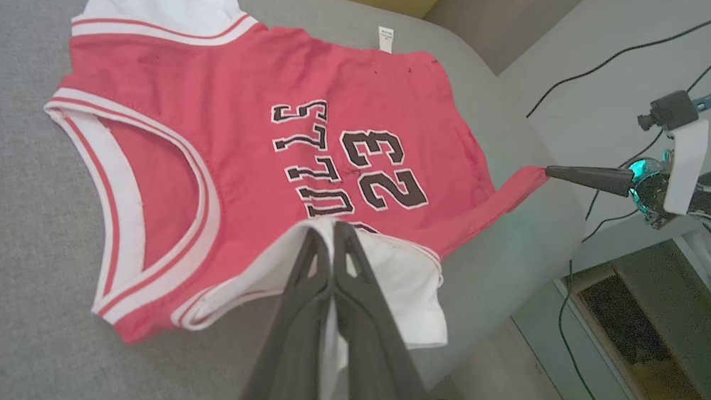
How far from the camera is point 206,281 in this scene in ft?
0.665

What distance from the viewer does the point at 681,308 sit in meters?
0.783

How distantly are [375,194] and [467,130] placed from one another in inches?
7.81

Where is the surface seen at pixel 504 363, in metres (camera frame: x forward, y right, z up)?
(0.835, 0.349, -0.387)

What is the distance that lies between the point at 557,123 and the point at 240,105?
97.3cm

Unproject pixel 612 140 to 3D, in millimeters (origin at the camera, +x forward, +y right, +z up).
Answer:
(921, 655, 151)

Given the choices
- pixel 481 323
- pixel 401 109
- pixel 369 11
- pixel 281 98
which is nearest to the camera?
pixel 281 98

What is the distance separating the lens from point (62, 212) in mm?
184

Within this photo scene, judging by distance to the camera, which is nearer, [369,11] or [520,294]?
[520,294]

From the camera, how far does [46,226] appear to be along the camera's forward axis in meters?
0.177

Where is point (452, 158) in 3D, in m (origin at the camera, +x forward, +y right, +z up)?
(0.424, 0.115, 0.049)

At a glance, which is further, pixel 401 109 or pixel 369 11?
pixel 369 11

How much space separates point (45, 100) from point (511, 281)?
0.473 meters

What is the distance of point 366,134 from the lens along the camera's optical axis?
360mm

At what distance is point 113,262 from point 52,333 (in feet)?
0.146

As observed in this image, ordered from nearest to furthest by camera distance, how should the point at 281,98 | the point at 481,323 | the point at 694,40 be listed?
the point at 281,98 < the point at 481,323 < the point at 694,40

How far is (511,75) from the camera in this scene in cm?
104.0

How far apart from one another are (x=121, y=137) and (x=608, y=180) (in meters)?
0.448

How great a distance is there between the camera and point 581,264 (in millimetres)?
810

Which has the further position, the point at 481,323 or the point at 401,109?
the point at 401,109

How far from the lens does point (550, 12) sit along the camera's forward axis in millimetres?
843

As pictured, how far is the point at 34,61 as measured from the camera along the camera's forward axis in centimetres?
21.4

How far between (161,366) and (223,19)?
30.2cm
